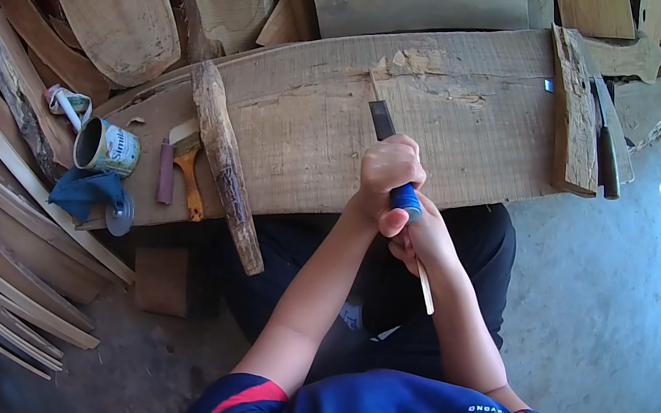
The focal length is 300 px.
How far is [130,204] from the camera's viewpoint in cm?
51.1

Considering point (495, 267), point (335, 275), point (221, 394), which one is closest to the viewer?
point (221, 394)

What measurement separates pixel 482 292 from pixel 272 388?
37.4cm

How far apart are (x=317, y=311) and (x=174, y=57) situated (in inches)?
23.92

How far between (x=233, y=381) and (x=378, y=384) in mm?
156

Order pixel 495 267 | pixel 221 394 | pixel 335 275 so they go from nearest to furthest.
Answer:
pixel 221 394 → pixel 335 275 → pixel 495 267

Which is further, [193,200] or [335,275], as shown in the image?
[193,200]

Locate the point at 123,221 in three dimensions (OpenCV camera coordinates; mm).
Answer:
(-417, 26, 508)

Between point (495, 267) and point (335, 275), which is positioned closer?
point (335, 275)

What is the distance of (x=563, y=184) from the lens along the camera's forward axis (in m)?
0.38

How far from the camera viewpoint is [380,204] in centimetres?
31.7

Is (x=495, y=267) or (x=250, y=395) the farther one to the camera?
(x=495, y=267)

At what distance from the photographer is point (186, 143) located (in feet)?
1.64

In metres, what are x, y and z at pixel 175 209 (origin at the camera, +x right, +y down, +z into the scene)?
(-0.282, 0.003, 0.500)

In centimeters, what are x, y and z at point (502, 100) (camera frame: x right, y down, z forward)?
(29.3, -18.6, 43.8)

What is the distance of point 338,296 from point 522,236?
0.59 meters

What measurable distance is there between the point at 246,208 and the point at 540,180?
476 millimetres

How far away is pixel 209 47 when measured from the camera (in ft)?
1.91

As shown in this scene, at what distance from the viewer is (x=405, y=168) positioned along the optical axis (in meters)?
0.29

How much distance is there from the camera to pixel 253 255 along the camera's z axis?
433 mm

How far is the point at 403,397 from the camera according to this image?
0.26m

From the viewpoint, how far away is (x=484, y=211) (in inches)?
19.45

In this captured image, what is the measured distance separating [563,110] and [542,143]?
7.6 cm
